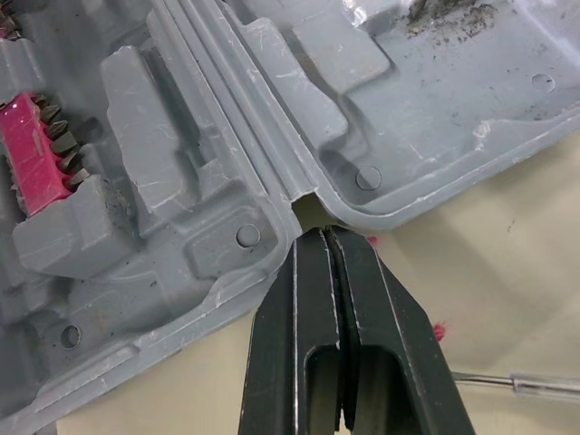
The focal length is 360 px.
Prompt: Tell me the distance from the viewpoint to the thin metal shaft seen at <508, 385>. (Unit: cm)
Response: About 10.4 centimeters

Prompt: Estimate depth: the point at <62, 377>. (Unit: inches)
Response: About 4.2 inches

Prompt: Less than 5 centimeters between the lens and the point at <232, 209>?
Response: No

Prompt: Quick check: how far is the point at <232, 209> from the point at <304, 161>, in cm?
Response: About 3.4 centimeters

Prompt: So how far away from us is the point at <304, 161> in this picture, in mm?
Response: About 97 millimeters

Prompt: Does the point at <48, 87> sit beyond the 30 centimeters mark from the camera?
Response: No

